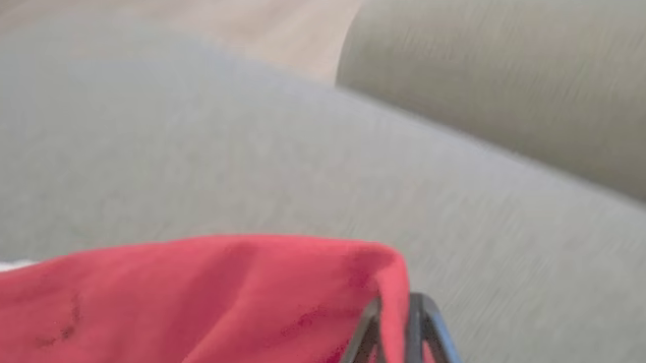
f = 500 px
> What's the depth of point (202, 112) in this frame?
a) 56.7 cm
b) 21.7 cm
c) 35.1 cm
c) 35.1 cm
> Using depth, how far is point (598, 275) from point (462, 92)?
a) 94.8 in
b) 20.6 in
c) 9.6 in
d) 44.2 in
c) 9.6 in
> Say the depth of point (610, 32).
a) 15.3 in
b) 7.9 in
a) 15.3 in
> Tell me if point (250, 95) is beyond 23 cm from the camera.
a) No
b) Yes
b) Yes
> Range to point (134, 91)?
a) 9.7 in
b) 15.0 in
b) 15.0 in
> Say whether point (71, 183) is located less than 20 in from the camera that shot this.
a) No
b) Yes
b) Yes
